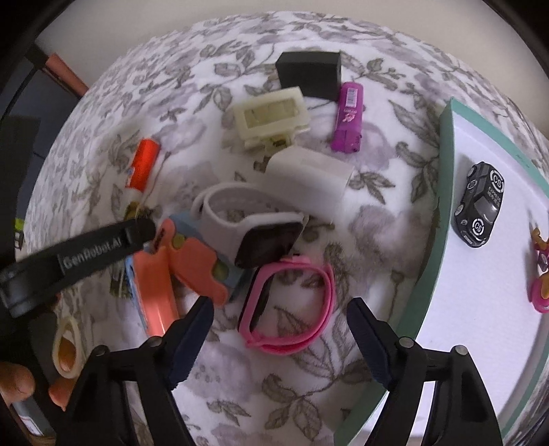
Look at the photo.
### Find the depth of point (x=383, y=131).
13.8 cm.

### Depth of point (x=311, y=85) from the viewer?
13.9 cm.

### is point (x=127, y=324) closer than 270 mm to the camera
Yep.

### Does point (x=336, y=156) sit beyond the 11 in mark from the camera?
Nope.

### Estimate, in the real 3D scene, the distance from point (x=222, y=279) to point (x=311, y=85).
16.5 cm.

